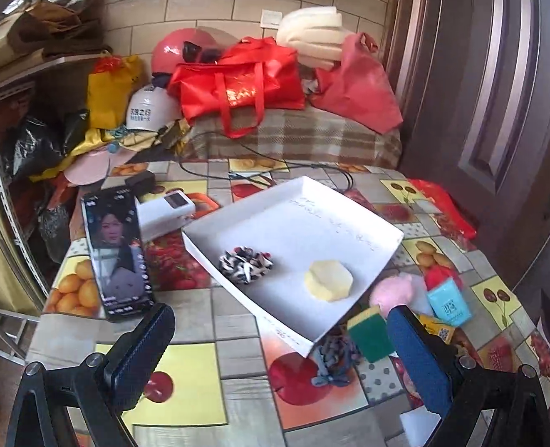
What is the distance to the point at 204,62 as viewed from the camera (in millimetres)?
710

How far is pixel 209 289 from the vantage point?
0.34 metres

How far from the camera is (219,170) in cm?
63.2

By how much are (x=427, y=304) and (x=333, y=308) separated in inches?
6.11

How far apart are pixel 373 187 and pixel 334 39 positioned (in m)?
0.52

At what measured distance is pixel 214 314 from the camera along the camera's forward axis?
0.31m

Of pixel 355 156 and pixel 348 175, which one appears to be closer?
pixel 348 175

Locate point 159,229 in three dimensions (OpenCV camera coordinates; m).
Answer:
(-0.195, 0.009, 0.401)

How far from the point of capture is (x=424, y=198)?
65.7 cm

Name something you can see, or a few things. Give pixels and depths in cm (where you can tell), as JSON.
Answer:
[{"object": "white tray", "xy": [384, 253]}, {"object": "zebra scrunchie", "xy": [245, 264], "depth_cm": 33.5}, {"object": "blue scrunchie", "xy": [334, 359], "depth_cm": 24.6}]

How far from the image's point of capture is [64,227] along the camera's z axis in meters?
0.74

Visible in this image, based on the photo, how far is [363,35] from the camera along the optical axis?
678mm

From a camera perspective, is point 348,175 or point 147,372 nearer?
point 147,372

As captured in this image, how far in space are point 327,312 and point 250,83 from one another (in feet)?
2.13

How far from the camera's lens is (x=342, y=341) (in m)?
0.27

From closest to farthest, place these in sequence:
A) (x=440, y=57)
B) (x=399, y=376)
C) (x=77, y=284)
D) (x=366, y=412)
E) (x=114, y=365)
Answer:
1. (x=114, y=365)
2. (x=366, y=412)
3. (x=399, y=376)
4. (x=77, y=284)
5. (x=440, y=57)

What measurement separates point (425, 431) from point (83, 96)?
1.19 metres

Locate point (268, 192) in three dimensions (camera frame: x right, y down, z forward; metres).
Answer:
(-0.012, -0.060, 0.493)
